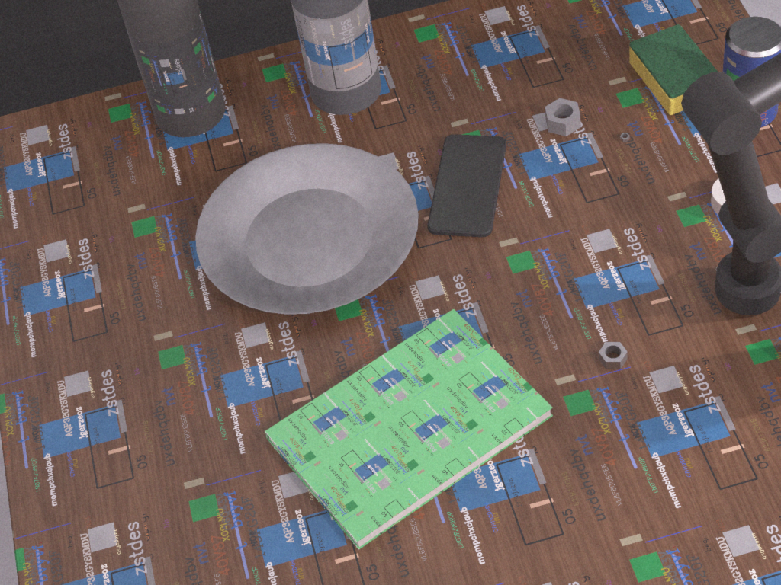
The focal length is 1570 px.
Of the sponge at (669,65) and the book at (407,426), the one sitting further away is the sponge.
